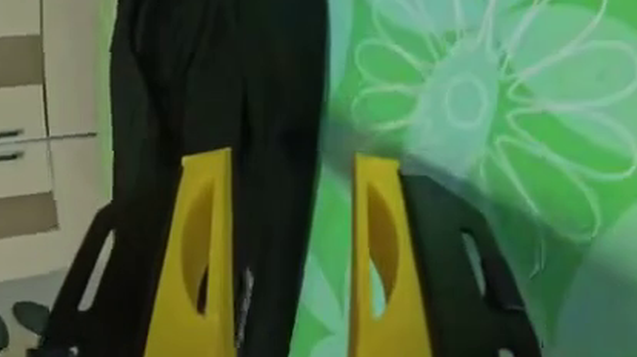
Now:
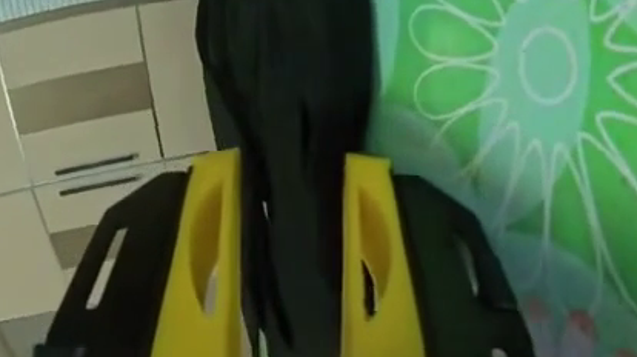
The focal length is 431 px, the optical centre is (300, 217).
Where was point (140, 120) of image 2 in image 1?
[29, 95]
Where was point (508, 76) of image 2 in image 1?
[434, 104]
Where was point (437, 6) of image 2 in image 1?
[383, 43]
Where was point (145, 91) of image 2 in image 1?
[37, 66]
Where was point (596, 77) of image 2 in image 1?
[498, 114]
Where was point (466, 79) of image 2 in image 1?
[400, 101]
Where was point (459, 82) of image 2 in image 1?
[393, 102]
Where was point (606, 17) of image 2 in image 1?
[511, 77]
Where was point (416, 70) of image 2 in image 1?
[356, 87]
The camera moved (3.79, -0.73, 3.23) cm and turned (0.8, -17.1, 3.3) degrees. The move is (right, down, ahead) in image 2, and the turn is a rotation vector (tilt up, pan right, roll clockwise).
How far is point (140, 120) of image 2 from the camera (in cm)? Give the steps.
Same point in image 1: (29, 95)
Lens distortion: too large to triangulate
Depth ≈ 138.5 cm
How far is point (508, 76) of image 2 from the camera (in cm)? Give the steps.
Same point in image 1: (434, 104)
Lens distortion: too large to triangulate
Depth ≈ 10.8 cm
